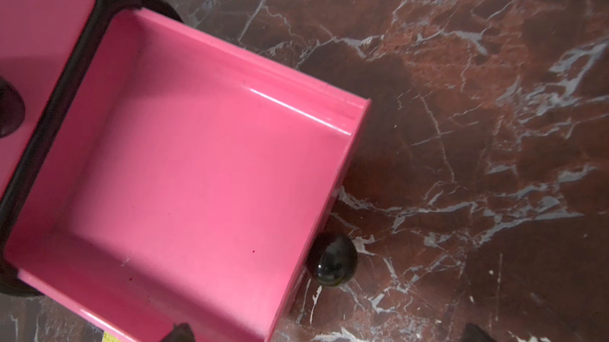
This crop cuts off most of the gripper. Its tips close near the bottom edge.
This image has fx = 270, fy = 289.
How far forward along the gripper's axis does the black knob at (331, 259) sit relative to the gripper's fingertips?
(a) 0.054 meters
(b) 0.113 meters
(a)

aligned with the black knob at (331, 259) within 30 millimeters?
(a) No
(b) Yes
(b)

